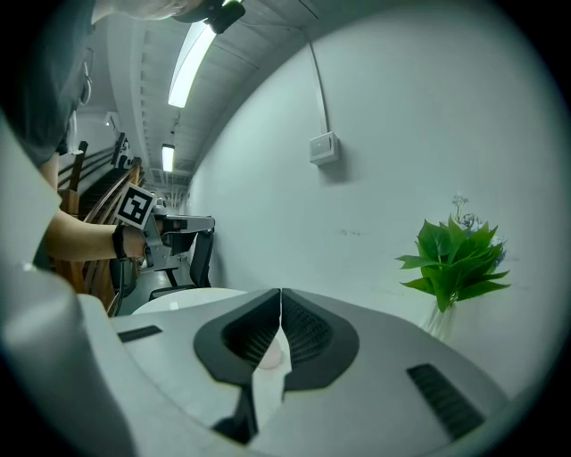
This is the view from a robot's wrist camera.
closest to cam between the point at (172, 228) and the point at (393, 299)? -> the point at (172, 228)
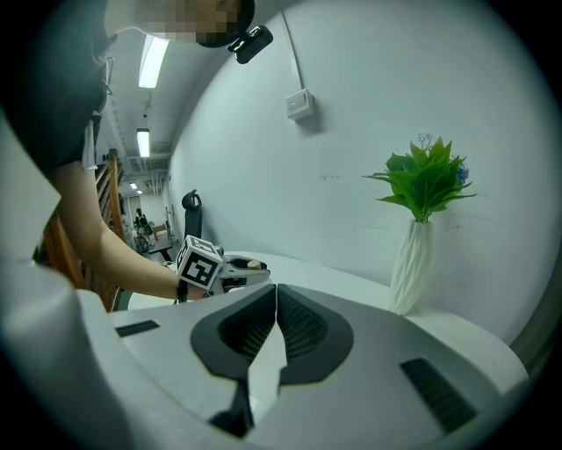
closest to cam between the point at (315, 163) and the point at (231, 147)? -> the point at (315, 163)
